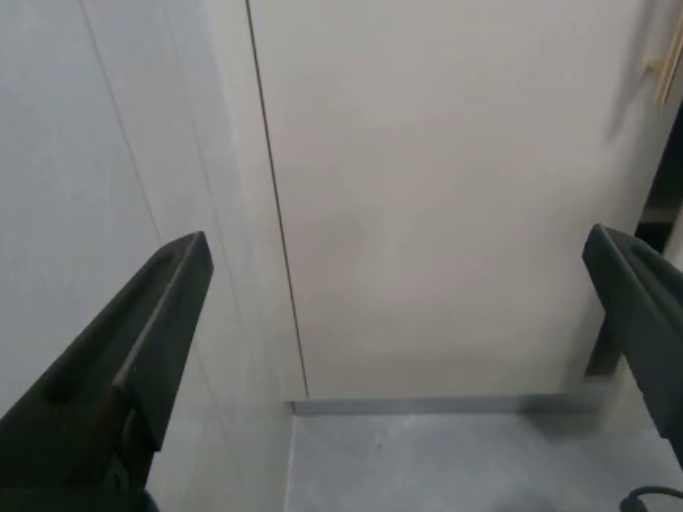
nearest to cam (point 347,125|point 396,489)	point 347,125
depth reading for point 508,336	81.0cm
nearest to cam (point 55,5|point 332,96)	point 55,5
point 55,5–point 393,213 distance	44.0cm
